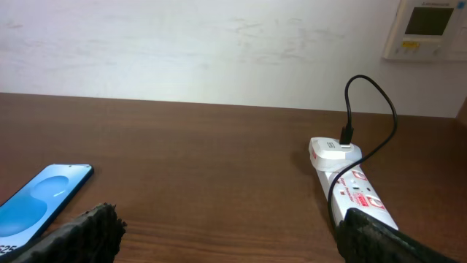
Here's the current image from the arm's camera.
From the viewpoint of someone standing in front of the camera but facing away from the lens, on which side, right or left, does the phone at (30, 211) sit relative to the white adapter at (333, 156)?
Left

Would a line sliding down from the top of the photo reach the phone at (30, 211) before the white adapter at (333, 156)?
No

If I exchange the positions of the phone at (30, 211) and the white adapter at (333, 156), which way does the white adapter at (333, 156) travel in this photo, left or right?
Left

